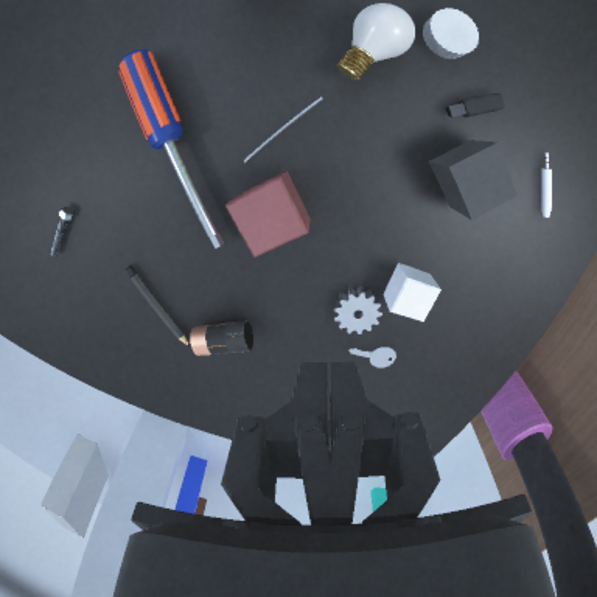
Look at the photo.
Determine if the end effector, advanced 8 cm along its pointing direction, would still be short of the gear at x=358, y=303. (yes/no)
Yes.
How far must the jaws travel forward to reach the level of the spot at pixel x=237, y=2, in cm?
About 14.6 cm.
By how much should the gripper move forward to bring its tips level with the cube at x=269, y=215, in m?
About 0.106 m.
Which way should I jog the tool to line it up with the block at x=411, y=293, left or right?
Right.
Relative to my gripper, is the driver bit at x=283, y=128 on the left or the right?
Left.
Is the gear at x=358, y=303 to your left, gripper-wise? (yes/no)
No.
